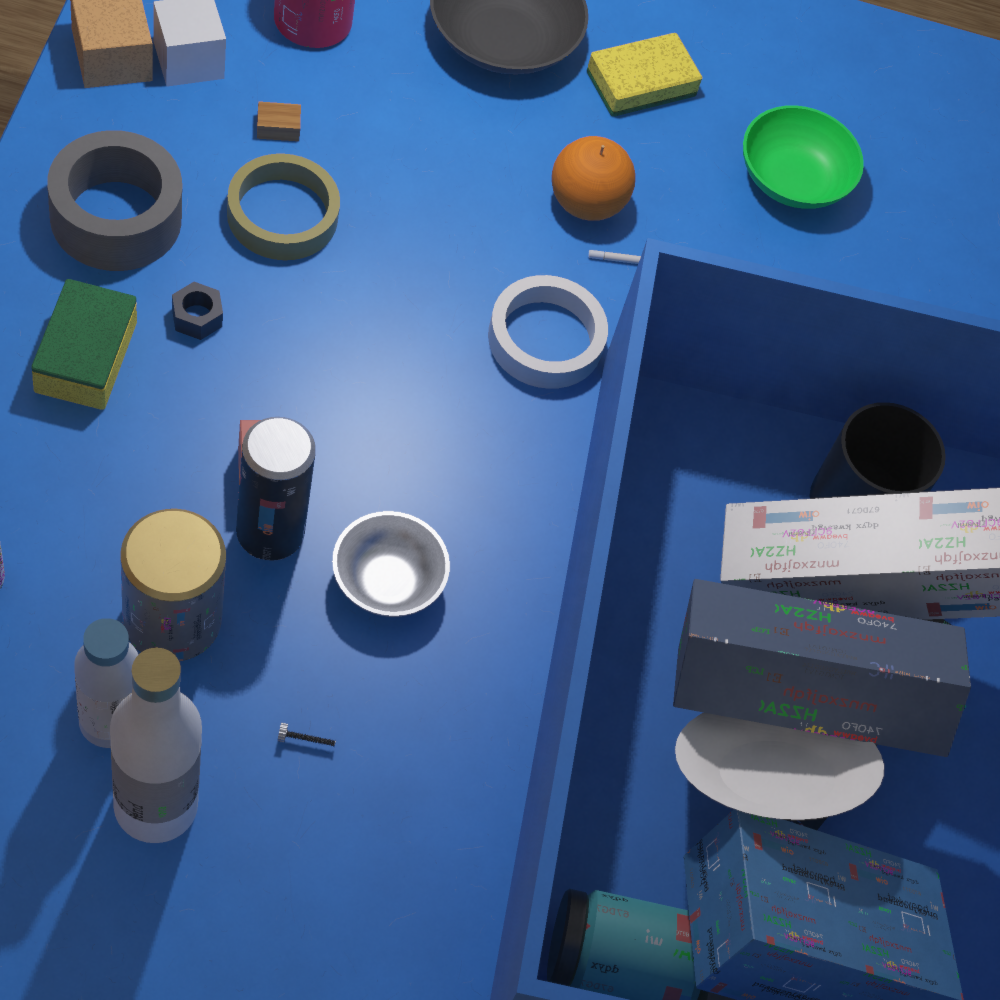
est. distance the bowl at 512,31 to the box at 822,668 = 0.75 m
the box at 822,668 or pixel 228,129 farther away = pixel 228,129
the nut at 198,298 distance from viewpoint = 1.67 m
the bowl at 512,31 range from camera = 1.87 m
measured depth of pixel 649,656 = 1.57 m
